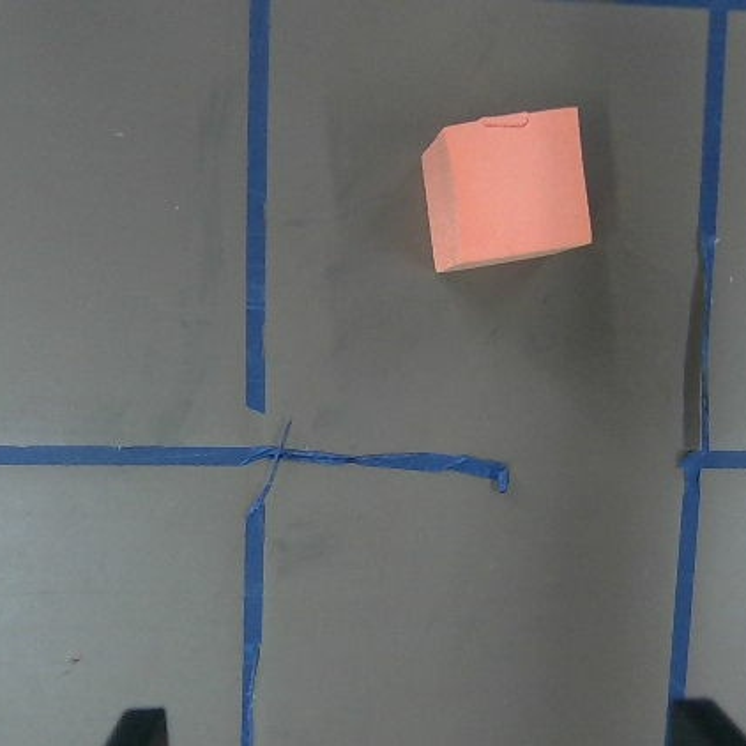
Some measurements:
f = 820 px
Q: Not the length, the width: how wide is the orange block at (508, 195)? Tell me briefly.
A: Somewhere near 77 millimeters.
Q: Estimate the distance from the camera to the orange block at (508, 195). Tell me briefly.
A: It's about 369 millimeters away.
